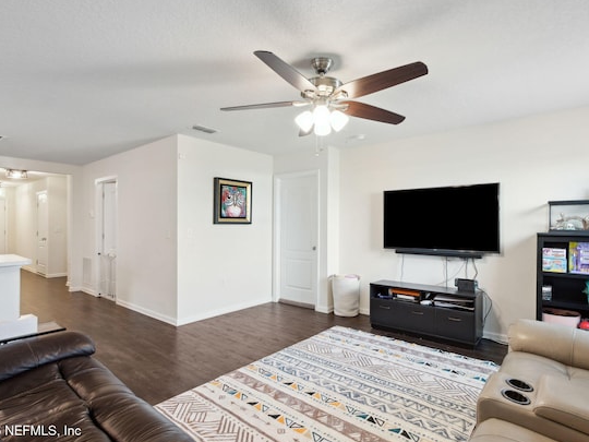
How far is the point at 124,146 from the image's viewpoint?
4.96 meters

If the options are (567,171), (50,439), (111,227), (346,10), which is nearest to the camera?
(50,439)

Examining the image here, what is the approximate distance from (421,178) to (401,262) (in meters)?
1.12

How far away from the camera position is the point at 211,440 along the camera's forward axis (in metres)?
2.01

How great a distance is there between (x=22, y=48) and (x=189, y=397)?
2.60m

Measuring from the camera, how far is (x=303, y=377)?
276 cm

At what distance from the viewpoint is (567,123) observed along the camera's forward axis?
313cm

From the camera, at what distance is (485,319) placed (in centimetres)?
363

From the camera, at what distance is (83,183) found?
664 cm

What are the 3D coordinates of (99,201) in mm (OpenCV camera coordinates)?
(-3483, -354, 6084)

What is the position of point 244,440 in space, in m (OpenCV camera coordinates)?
(-0.29, 1.32, 2.01)

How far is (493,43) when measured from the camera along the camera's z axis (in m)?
1.99

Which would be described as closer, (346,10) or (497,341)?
(346,10)

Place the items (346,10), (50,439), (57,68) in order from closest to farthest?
(50,439) < (346,10) < (57,68)

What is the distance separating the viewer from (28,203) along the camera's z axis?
9.09m

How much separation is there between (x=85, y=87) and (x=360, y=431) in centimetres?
331

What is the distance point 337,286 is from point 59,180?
7399 mm

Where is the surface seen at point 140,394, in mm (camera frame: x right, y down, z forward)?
(-1160, 1311, 2555)

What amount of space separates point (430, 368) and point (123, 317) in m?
3.99

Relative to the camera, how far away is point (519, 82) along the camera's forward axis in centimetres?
254

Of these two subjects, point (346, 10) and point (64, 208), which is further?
point (64, 208)

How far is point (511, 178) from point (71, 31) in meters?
3.99

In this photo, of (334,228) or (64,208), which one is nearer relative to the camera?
(334,228)
